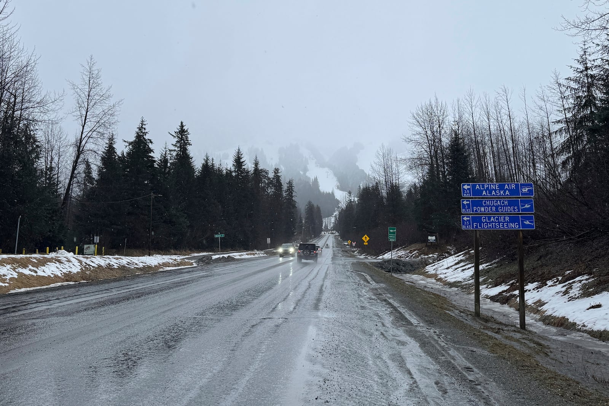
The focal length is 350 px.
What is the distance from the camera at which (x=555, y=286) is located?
10961 mm

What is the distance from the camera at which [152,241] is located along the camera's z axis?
49.0m

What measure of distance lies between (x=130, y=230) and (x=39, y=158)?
17765mm

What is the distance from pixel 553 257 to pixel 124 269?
23.9 meters

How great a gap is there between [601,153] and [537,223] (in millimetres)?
3598

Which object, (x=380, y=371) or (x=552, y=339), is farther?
(x=552, y=339)

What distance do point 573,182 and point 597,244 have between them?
243cm

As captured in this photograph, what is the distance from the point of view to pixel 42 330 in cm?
650

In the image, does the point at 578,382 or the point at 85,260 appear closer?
the point at 578,382

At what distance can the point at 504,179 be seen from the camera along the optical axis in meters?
25.1

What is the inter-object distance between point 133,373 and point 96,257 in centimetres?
2189

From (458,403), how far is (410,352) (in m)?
1.87

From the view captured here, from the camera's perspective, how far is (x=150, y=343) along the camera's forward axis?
5.67m

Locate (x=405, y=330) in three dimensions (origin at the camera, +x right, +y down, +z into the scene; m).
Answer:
(2.00, 2.53, 6.93)

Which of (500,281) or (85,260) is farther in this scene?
(85,260)

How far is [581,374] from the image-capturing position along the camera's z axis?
16.2 ft

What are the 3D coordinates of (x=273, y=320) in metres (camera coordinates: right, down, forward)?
(-0.69, 2.57, 7.62)

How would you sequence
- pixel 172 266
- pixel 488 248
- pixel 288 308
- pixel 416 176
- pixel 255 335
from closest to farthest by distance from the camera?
pixel 255 335, pixel 288 308, pixel 488 248, pixel 172 266, pixel 416 176

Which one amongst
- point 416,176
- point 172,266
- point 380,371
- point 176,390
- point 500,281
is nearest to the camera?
point 176,390

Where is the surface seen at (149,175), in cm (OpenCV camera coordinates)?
(-2214, -391, 4972)

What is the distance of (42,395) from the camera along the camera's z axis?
352 centimetres

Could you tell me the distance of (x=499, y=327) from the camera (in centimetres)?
834

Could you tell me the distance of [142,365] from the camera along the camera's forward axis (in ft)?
14.8
